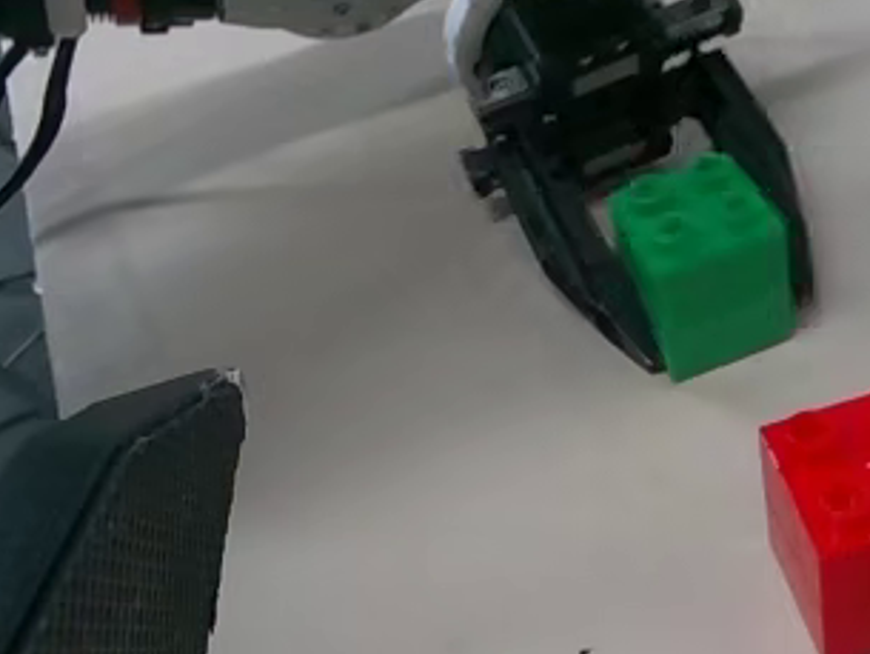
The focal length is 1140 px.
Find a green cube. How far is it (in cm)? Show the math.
Pixel: (700, 238)
Edge pixels: (675, 172), (749, 352)
Apparent span = √((749 - 675)² + (352 - 172)²) = 195 px
Physical span ≈ 4.5 cm
Distance from the camera = focal length × physical span / apparent span = 1140 × 4.5 / 195 = 26.3 cm
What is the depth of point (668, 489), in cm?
24.1
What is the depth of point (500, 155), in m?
0.299
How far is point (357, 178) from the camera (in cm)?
35.7
